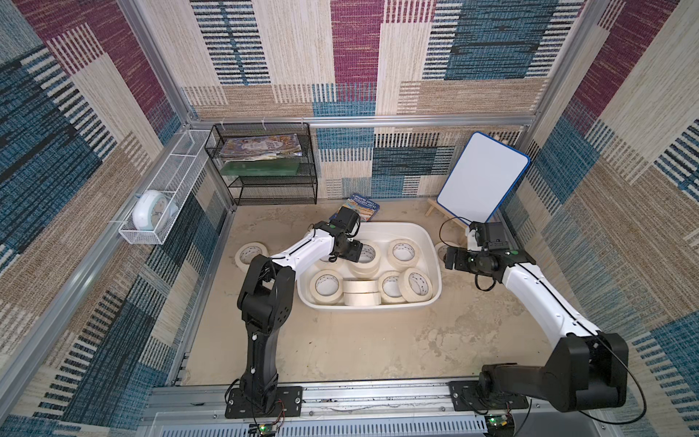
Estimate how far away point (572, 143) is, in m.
0.831
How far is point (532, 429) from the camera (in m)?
0.713
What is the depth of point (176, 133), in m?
0.901
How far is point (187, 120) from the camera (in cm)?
93.4
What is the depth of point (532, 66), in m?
0.861
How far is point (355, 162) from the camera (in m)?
1.132
